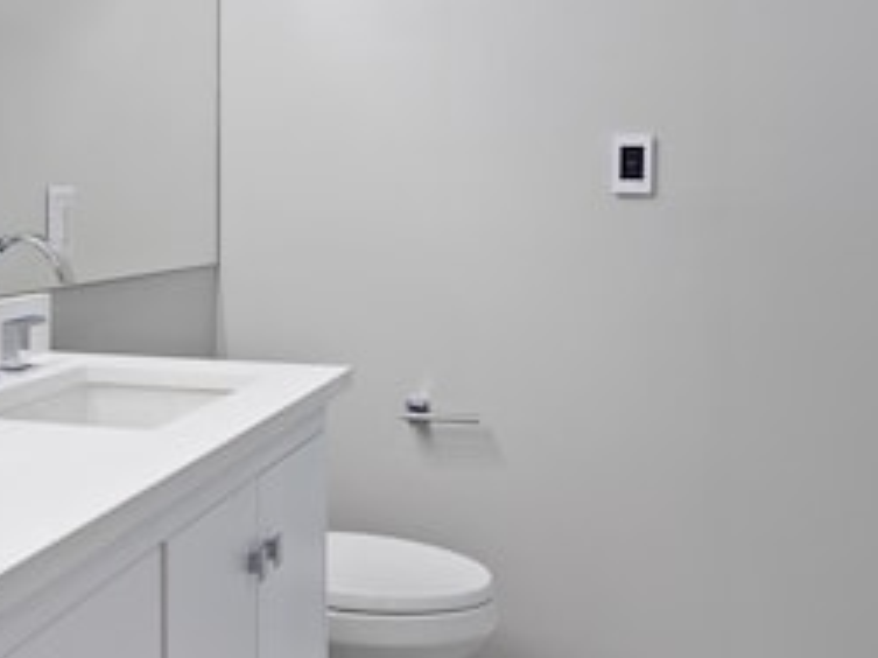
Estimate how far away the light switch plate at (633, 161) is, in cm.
237.7
